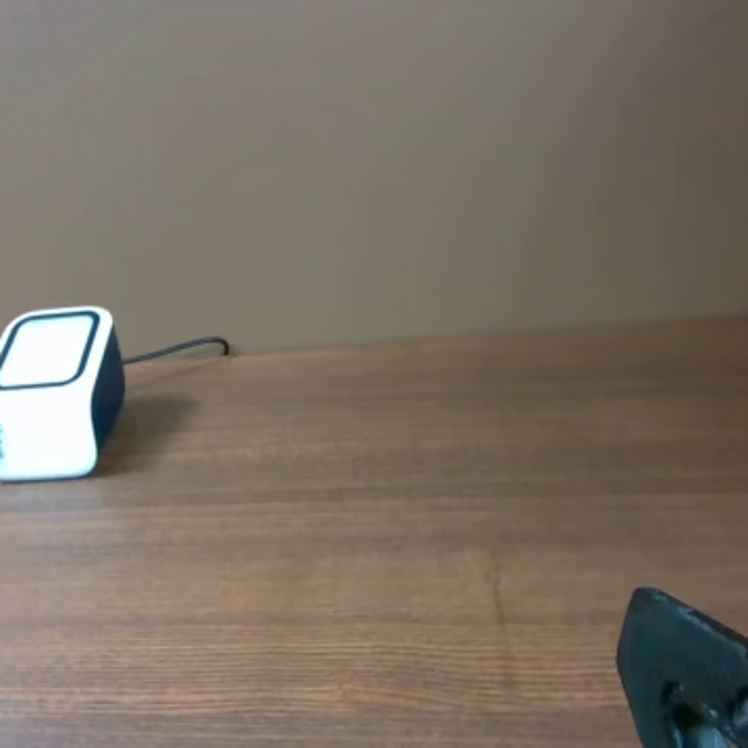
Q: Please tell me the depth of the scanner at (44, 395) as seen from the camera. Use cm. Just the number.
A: 46.6
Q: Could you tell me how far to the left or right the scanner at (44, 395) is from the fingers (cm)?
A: 17.6 left
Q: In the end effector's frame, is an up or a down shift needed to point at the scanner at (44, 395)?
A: down
